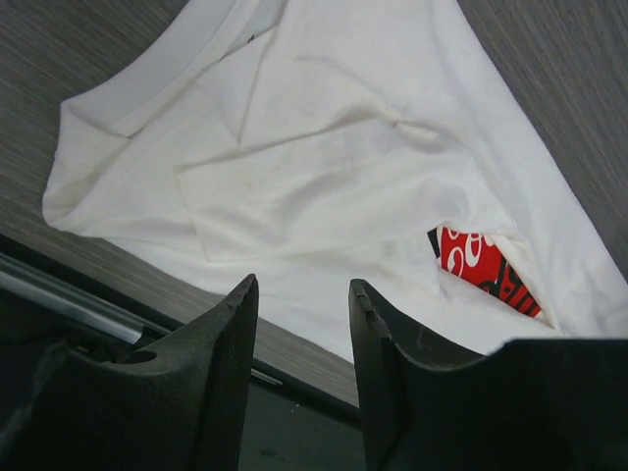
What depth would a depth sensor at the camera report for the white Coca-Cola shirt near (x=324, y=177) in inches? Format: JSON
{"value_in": 10.6}
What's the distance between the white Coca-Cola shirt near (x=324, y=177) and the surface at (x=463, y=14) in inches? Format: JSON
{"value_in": 5.7}
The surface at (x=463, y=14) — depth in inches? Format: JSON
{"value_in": 10.1}
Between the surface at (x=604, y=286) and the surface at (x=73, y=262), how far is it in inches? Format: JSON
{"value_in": 20.2}
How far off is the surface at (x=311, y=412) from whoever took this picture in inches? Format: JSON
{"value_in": 13.9}
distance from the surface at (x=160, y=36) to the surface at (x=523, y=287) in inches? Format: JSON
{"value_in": 14.8}
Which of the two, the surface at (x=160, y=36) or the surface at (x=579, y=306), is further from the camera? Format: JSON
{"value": "surface at (x=579, y=306)"}
